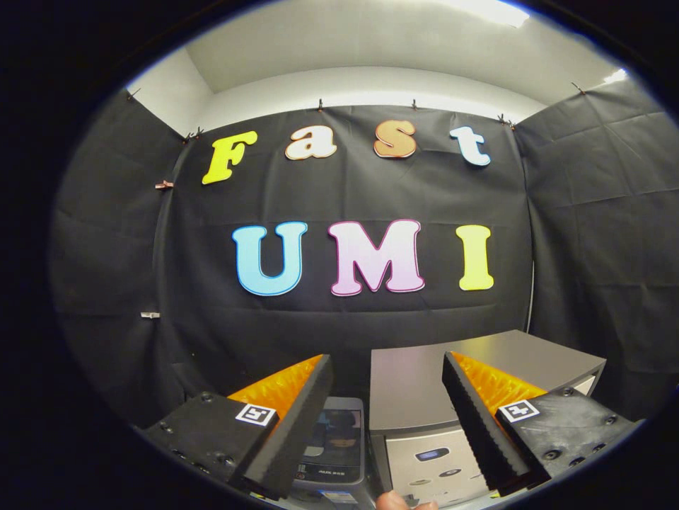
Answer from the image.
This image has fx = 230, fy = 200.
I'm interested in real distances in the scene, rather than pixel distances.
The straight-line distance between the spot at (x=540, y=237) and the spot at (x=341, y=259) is 92.1 centimeters.
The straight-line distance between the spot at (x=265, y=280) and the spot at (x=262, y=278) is 1.7 centimeters.
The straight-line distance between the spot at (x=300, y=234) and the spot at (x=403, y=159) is 57.9 centimeters.
